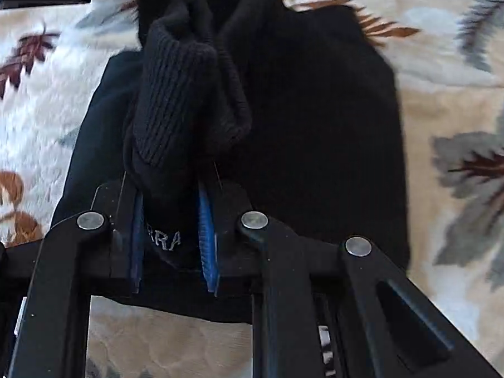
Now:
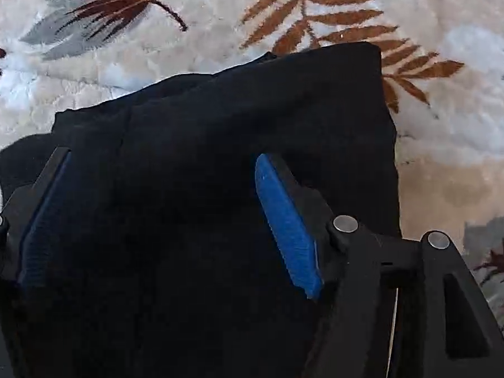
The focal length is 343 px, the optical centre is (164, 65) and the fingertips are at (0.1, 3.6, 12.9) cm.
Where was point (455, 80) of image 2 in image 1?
[412, 40]
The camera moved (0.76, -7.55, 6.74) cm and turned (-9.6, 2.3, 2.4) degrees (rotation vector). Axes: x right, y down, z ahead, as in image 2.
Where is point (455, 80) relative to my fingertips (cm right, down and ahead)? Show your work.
Same point in image 1: (412, 40)
Lens distortion: too large to triangulate
Depth by eye ≈ 15.5 cm
Right of the camera ≈ 18.0 cm
Down from the camera ≈ 0.9 cm
Offset = (right, down, depth) - fingertips = (18.0, 0.9, 15.5) - (0.1, 3.6, 12.9) = (17.9, -2.7, 2.6) cm
Between the fingers? no
